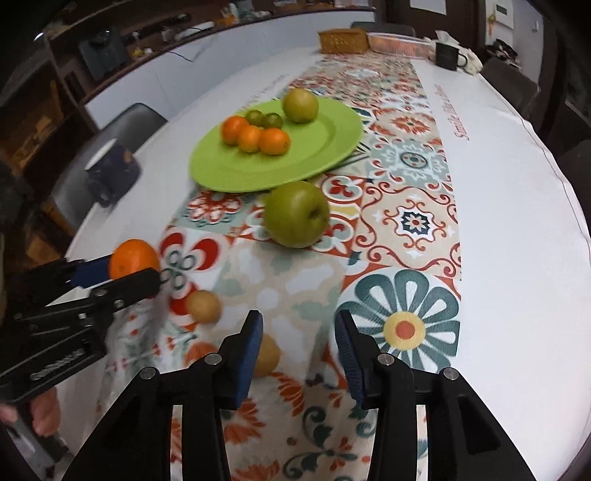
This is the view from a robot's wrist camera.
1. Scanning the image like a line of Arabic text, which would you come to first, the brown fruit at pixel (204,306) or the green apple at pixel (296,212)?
the green apple
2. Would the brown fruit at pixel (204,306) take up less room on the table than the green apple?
yes
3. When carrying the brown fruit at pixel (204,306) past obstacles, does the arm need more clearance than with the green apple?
no
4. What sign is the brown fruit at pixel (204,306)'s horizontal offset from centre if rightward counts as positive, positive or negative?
negative
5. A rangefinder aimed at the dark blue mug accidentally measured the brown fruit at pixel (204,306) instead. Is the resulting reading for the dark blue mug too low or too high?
too low
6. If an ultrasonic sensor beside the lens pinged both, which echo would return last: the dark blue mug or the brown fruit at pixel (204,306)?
the dark blue mug
